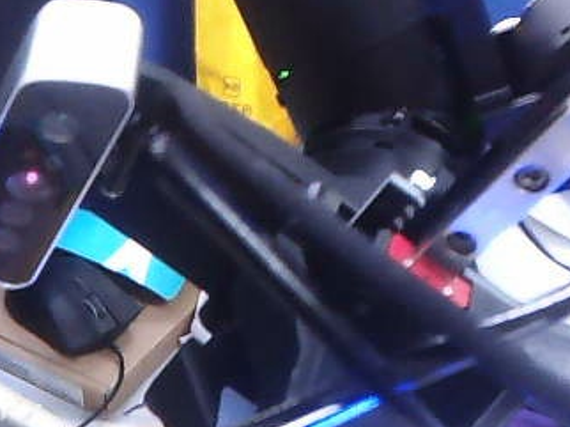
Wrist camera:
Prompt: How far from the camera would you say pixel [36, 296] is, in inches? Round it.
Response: 25

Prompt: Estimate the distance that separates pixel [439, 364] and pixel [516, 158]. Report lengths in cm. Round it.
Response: 4

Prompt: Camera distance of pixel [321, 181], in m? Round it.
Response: 0.19

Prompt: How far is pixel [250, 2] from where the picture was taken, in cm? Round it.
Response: 23

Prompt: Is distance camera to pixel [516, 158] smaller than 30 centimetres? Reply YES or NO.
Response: YES

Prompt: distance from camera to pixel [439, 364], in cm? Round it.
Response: 16

